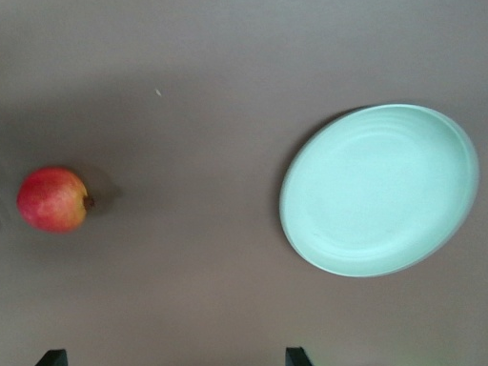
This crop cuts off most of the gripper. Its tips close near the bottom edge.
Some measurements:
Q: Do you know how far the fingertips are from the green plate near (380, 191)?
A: 387 mm.
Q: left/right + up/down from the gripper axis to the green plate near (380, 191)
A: Right: 237 mm, then up: 62 mm.
